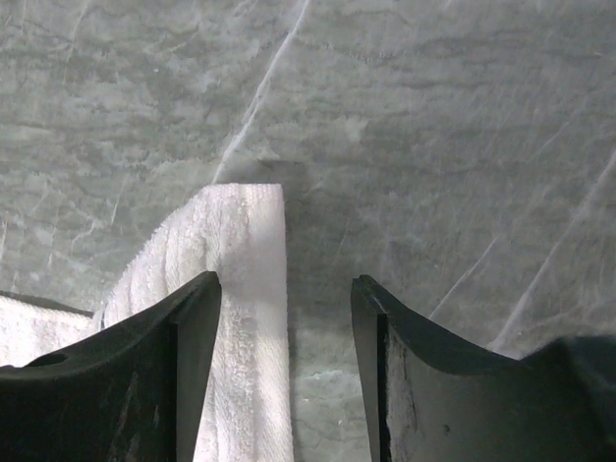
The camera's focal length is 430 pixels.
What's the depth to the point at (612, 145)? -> 13.3 centimetres
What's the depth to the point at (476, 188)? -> 14.2 centimetres
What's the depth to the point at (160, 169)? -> 16.3 centimetres
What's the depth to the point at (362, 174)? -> 14.9 centimetres
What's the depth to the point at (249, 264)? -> 15.6 centimetres
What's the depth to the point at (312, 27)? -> 14.4 centimetres
